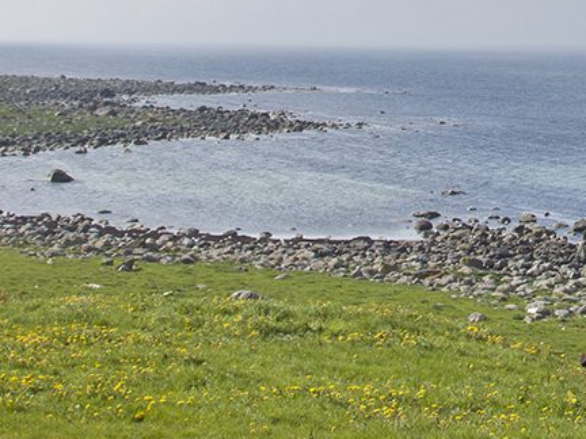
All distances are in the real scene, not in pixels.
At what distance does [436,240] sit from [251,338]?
3742 cm

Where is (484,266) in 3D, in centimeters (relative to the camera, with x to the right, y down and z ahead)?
(1066, 262, 5826)

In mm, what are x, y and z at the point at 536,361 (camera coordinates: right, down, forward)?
(6985, 4080, 30053)

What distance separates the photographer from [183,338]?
98.2 feet

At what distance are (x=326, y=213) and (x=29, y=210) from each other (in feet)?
68.5

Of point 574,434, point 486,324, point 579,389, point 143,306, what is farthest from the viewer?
point 486,324

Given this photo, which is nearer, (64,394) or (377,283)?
(64,394)

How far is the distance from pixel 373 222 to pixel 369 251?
12528 millimetres

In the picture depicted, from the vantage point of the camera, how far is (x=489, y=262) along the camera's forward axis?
58687 millimetres

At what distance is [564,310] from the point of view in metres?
46.1

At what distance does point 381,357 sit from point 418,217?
155 ft

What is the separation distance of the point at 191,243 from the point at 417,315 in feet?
101

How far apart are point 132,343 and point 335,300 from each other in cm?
2005

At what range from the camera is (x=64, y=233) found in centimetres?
6589

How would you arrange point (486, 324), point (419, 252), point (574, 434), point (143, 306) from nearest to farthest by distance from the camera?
point (574, 434)
point (143, 306)
point (486, 324)
point (419, 252)

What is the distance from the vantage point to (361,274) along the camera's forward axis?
2230 inches

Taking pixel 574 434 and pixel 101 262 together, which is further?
pixel 101 262

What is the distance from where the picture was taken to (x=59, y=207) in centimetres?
7819

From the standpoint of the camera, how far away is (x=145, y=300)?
118 feet

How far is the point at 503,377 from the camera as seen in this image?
26.8 metres

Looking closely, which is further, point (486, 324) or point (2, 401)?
point (486, 324)

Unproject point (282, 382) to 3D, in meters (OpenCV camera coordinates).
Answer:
(-0.21, 3.79, 24.92)

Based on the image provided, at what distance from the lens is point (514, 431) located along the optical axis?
67.7ft
